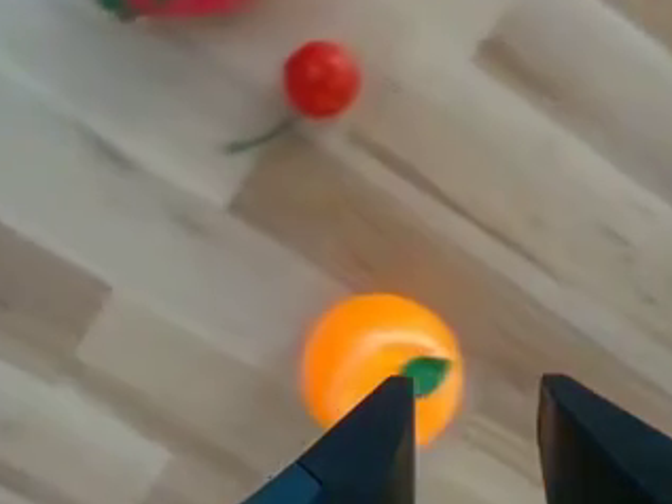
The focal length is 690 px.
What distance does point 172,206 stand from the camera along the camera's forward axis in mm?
249

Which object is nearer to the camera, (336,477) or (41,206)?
(336,477)

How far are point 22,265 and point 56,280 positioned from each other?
0.01 m

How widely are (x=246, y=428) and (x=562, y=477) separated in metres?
0.19

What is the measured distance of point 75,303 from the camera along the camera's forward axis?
25.5cm

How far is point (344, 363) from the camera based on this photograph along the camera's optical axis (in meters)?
0.21

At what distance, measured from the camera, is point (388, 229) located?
0.25 metres

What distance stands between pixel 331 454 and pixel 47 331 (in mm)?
206

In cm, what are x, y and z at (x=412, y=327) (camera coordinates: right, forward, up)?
(2.5, 21.6, -2.4)

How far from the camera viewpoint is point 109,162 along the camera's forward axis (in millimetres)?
248

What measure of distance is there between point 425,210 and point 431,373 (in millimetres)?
63

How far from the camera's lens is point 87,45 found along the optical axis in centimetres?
24.3

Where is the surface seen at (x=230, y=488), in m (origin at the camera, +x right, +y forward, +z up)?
(-0.039, 0.263, -0.090)

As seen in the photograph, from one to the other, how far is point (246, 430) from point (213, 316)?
1.77 inches

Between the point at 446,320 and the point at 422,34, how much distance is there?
0.10 metres

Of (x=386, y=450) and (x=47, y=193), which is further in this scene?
(x=47, y=193)

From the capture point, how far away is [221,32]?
24.0 cm

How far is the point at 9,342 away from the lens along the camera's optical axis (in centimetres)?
25.8

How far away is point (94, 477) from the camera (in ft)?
0.87

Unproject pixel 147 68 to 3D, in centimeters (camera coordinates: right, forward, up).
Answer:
(-6.2, 24.3, 6.1)

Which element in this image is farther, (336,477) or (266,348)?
(266,348)
